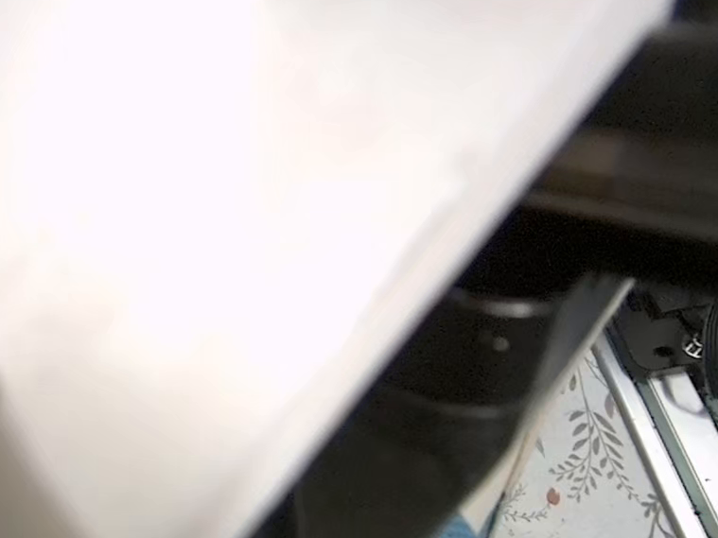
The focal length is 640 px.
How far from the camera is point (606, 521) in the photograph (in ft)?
1.287

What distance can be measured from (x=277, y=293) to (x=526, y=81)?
0.86 inches

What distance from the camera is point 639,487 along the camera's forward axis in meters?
0.406

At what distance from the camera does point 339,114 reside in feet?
0.148

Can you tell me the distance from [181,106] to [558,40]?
0.086 feet

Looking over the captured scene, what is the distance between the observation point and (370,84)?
0.046 m

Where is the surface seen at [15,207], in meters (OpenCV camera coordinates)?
(-0.020, -0.004, 0.035)

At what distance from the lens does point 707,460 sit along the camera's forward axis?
16.48 inches

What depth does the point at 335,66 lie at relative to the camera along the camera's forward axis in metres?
0.046

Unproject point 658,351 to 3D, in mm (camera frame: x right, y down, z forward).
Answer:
(168, 51, 450)

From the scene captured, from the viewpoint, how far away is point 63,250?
0.120ft

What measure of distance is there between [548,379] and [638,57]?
2.6 centimetres

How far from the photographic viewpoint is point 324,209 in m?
0.044

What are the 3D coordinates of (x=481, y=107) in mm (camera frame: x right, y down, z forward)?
(7, -10, 50)

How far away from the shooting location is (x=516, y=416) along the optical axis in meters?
0.063
